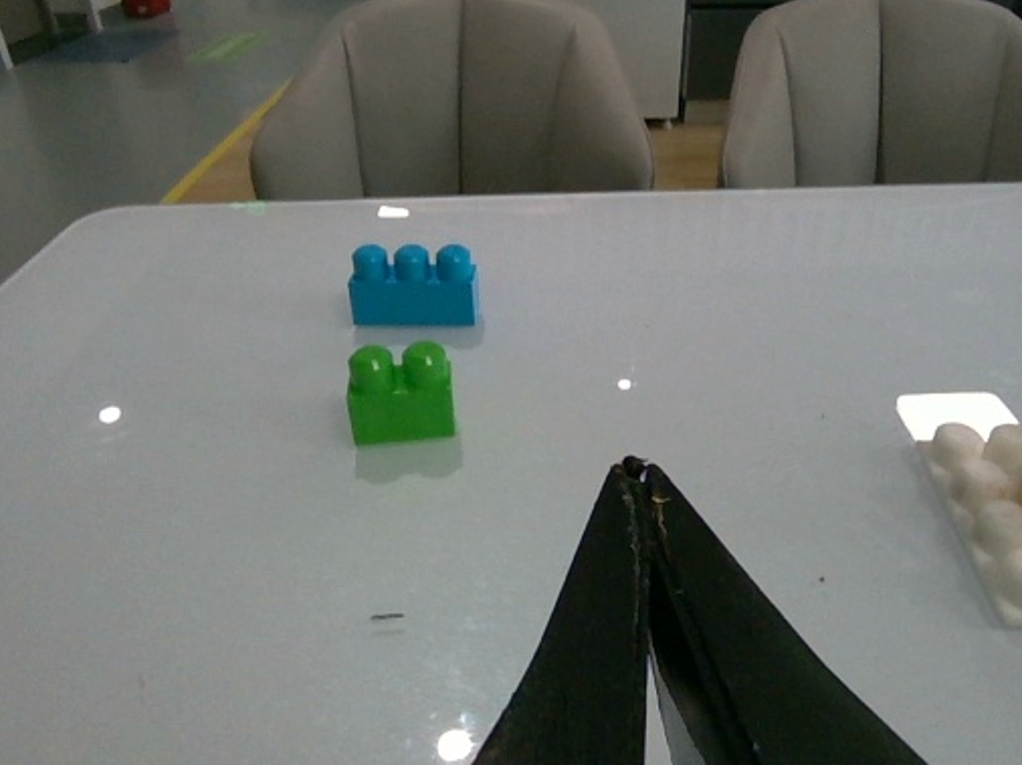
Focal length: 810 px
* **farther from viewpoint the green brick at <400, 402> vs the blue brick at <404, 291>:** The blue brick
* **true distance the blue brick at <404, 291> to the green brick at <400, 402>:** 14.1 cm
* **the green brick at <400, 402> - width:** 6.3 cm
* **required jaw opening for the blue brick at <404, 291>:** 6.2 cm
